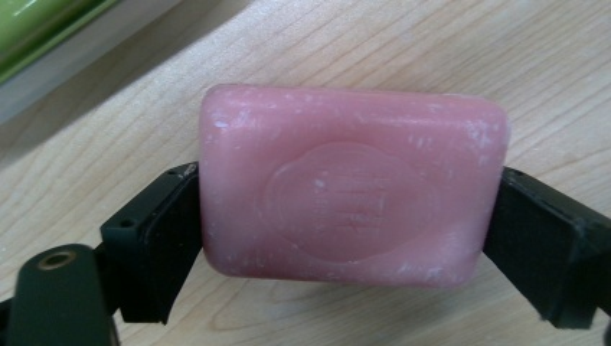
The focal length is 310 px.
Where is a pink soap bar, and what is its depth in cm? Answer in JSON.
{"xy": [350, 176], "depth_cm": 6.7}
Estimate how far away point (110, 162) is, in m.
0.107
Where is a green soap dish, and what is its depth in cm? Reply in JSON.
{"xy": [39, 22], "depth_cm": 6.2}
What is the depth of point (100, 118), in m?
0.103
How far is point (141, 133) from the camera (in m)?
0.104
